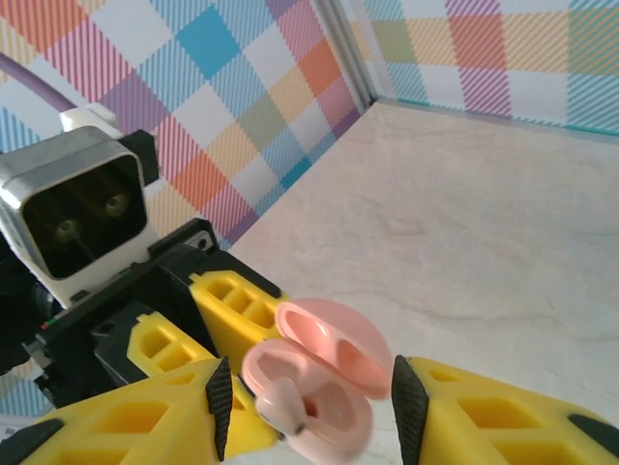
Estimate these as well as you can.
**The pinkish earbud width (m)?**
It measures about 0.016 m.

